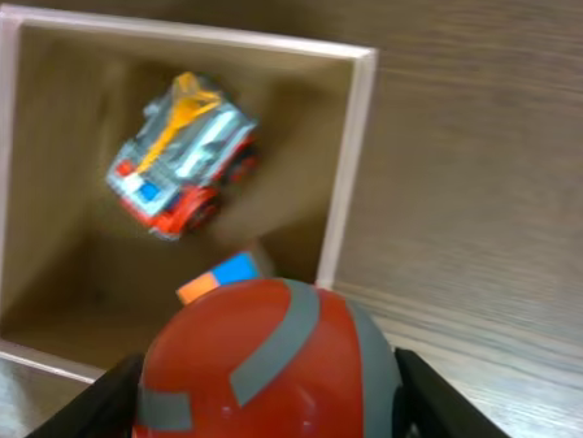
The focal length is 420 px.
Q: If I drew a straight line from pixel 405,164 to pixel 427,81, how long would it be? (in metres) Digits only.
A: 0.054
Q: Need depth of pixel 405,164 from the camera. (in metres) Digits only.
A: 0.285
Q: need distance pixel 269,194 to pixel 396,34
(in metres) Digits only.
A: 0.133
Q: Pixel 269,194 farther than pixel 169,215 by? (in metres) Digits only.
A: 0.039
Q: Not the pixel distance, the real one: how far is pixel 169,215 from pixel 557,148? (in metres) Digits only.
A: 0.244
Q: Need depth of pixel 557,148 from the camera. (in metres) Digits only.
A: 0.272
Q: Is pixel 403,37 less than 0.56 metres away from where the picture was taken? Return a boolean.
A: true
